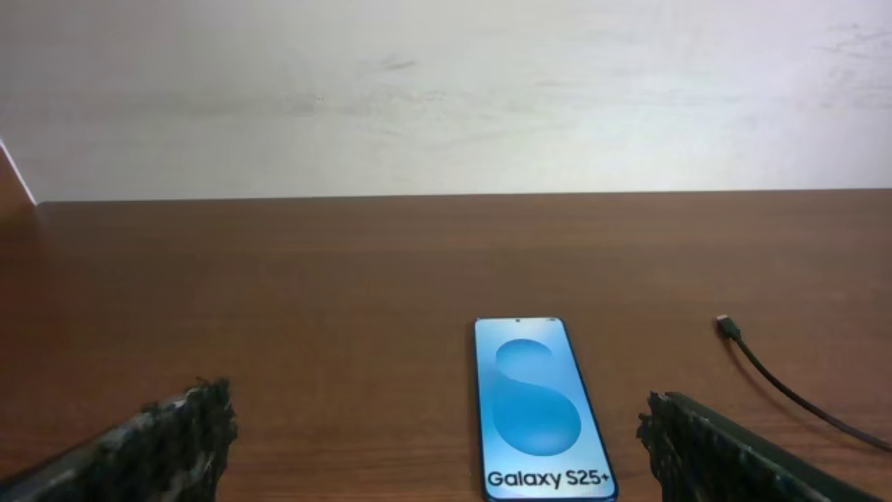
With respect to the gripper, is the phone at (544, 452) located on the left or on the right?
Right, no doubt.

If we only count the gripper's forward direction, how far is the phone from the fingertips? Round it.
Roughly 12 cm ahead of the tips.

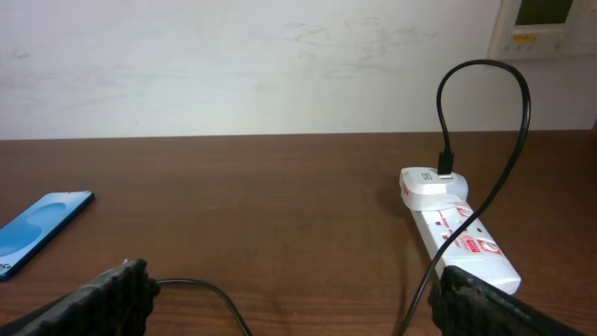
With respect to the gripper, is the phone located on the left or on the right?
Left, no doubt.

If we only count the gripper's forward direction, how far is the phone from the fingertips? Round it.
Roughly 22 cm ahead of the tips.

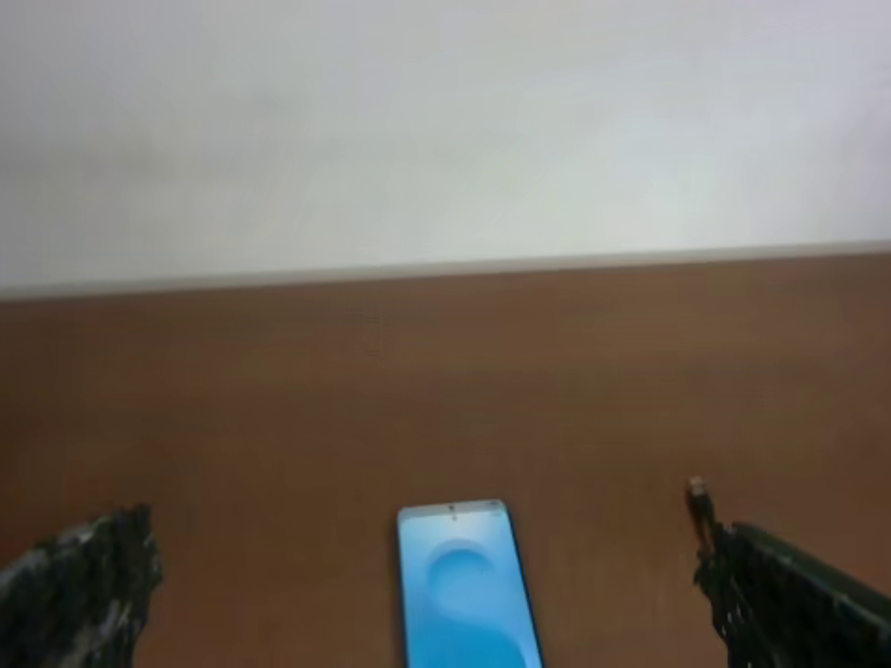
With respect to the gripper, is the phone located on the left or on the right?
Right, no doubt.

If we only count the gripper's forward direction, how far is the phone from the fingertips? Round it.
Roughly 18 cm ahead of the tips.

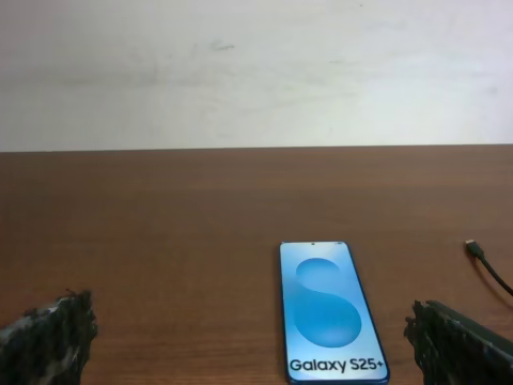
With respect to the gripper, is the phone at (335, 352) located on the left or on the right?
Right, no doubt.

If we only count the gripper's forward direction, how far is the phone from the fingertips? Round it.
Roughly 12 cm ahead of the tips.

